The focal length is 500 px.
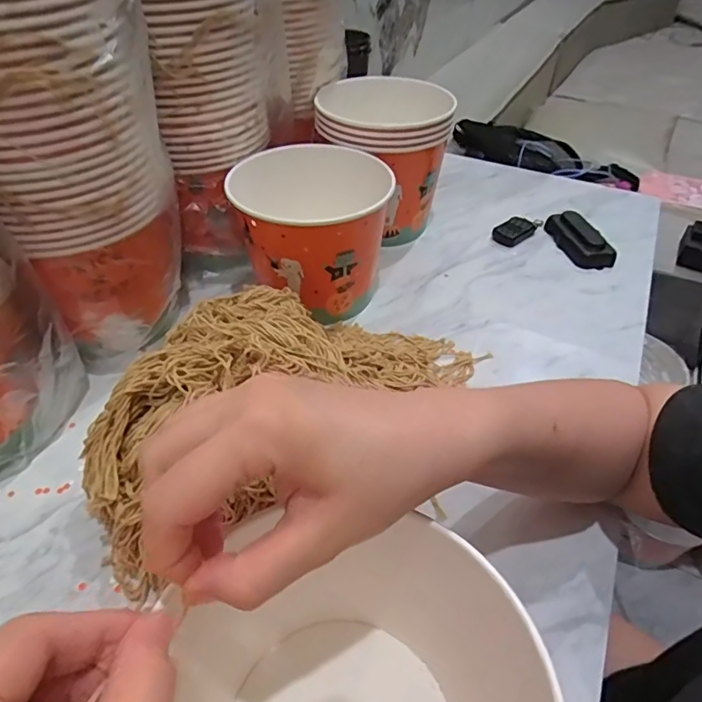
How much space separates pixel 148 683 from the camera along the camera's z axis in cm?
14.7

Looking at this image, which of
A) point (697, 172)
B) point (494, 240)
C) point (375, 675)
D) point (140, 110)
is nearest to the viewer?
point (375, 675)

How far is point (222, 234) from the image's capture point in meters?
0.558

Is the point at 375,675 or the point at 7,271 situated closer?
the point at 375,675

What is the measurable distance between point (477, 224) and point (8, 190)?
1.755 feet

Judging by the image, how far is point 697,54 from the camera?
84.19 inches

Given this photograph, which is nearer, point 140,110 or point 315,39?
point 140,110

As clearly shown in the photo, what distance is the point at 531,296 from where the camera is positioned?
57.0cm

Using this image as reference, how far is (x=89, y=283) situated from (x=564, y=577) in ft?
1.430

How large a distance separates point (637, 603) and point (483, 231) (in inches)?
27.92

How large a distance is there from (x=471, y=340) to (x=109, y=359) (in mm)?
359

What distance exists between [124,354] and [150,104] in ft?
0.762

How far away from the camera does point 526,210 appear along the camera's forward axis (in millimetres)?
703

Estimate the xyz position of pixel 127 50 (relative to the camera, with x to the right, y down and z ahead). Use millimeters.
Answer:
(-156, -210, 348)

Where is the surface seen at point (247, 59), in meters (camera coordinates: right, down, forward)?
(-0.096, -0.272, 0.463)

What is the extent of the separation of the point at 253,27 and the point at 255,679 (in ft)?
1.677

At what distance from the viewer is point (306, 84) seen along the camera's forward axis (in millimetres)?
580

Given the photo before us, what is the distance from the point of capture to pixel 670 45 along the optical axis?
2.183m

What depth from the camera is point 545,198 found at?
2.398 ft

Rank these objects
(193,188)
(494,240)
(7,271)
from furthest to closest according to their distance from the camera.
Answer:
1. (494,240)
2. (193,188)
3. (7,271)

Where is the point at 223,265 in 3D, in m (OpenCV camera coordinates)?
(-0.152, -0.102, 0.594)

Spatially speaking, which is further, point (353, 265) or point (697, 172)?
point (697, 172)

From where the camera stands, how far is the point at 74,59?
0.332m
